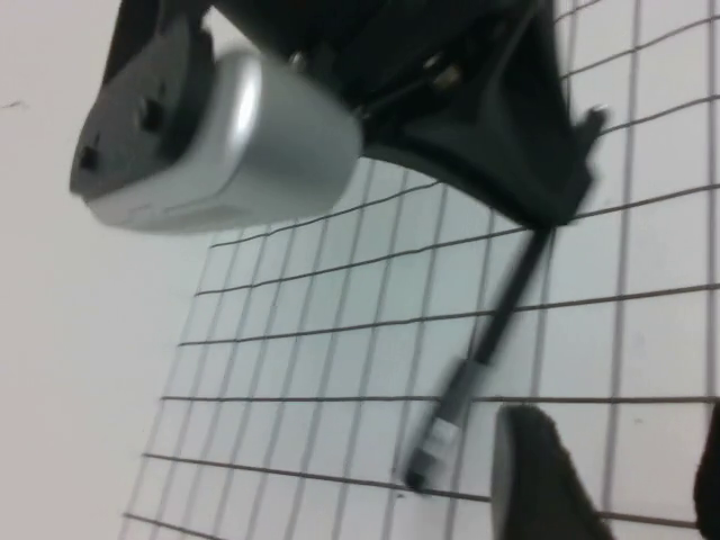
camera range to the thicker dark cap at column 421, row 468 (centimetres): 34.8
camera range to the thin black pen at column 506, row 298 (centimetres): 35.2
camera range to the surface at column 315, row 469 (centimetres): 40.4
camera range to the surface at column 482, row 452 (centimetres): 32.6
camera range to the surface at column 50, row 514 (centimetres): 50.0
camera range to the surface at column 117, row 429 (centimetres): 54.4
